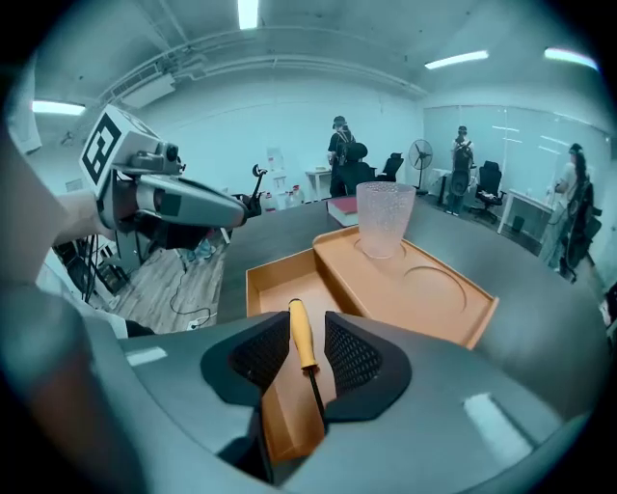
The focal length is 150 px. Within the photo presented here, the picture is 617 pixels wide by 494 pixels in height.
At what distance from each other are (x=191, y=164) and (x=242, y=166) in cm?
104.8

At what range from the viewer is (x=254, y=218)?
66.1 centimetres

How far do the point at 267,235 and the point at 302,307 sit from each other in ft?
1.087

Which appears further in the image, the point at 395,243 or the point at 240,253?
the point at 240,253

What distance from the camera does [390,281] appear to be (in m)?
0.163

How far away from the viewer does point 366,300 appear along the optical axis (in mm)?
147

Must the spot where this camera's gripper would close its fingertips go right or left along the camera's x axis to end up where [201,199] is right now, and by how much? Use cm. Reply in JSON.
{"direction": "left", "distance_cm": 8.5}

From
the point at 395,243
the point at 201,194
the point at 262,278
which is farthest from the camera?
the point at 262,278

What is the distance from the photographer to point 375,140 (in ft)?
9.060

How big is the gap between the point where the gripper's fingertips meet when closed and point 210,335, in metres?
0.065

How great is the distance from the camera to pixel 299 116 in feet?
7.497

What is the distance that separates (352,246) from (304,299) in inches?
4.68

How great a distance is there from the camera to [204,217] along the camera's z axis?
0.113 metres

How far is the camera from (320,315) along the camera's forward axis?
0.204m

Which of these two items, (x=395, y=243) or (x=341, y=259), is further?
(x=341, y=259)

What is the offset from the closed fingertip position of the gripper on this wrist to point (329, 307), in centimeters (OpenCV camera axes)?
(3.7, 4.6, 10.5)

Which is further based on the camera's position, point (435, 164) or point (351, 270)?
point (435, 164)

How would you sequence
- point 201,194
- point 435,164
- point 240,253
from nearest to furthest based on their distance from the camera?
point 201,194 < point 240,253 < point 435,164

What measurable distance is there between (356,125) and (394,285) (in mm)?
3615

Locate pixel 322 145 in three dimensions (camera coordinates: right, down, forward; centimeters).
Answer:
(26.2, -196.8, 262.5)

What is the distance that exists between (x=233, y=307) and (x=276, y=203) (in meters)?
2.793

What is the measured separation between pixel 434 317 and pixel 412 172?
4563 mm

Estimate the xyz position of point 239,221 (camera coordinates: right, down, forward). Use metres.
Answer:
(-0.069, -0.021, 0.136)

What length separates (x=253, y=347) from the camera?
0.067 m

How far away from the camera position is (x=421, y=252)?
0.191 metres

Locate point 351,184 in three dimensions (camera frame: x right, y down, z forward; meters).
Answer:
(0.337, -0.466, 1.106)

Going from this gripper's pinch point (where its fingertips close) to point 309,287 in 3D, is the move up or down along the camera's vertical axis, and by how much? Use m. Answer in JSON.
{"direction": "down", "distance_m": 0.026}
